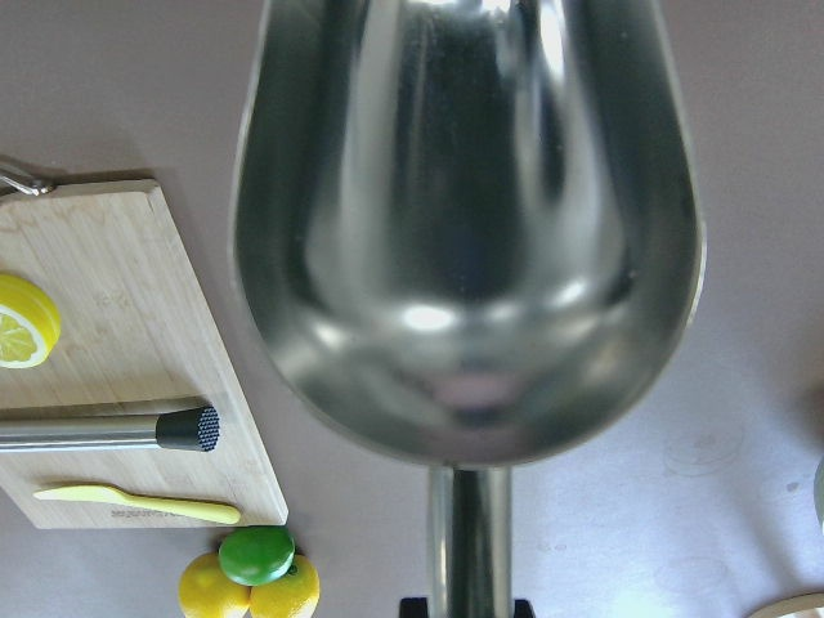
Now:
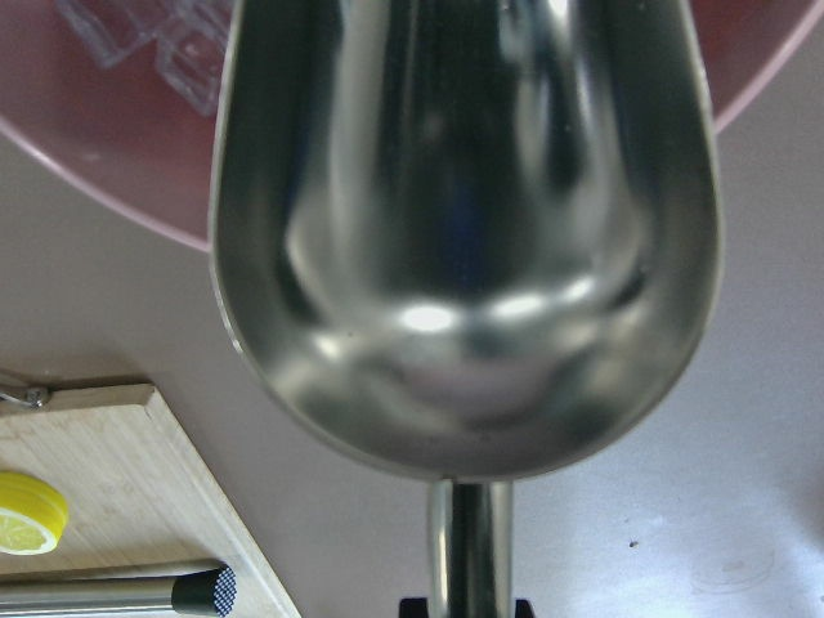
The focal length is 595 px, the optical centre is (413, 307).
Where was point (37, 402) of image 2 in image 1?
[42, 189]
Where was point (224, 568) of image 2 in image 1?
[209, 407]
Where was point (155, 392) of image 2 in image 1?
[157, 187]
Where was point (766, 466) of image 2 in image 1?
[739, 315]
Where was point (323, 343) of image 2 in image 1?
moved
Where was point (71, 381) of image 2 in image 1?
[76, 175]
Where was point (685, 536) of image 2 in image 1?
[659, 399]
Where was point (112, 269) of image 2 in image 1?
[128, 38]
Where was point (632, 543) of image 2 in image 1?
hidden
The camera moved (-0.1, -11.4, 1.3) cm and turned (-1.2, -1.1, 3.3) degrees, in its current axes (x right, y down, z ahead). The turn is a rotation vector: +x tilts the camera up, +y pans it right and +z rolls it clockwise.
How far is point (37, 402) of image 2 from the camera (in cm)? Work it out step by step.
Same point in image 1: (42, 189)
Lens distortion: small
With the camera's turn undone = (42, 189) rotated by (1.2, 1.1, -3.3) degrees = (50, 199)
Shift in y = 199 - 402 = -203 px
Pixels from centre = 199 - 307 = -108 px
Depth = (focal length * move down - pixels from centre * move ahead) / shift = (595 * (-11.4) - (-108) * 1.3) / (-203) = (-6783 - (-140.4)) / (-203) = -6642.6 / (-203) = 32.7 cm
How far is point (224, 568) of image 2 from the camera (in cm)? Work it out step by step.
Same point in image 1: (209, 407)
Lens distortion: small
With the camera's turn undone = (209, 407) rotated by (1.2, 1.1, -3.3) degrees = (228, 405)
Shift in y = 405 - 568 = -163 px
Pixels from centre = 405 - 307 = 98 px
Depth = (focal length * move down - pixels from centre * move ahead) / shift = (595 * (-11.4) - 98 * 1.3) / (-163) = (-6783 - 127.4) / (-163) = -6910.4 / (-163) = 42.4 cm
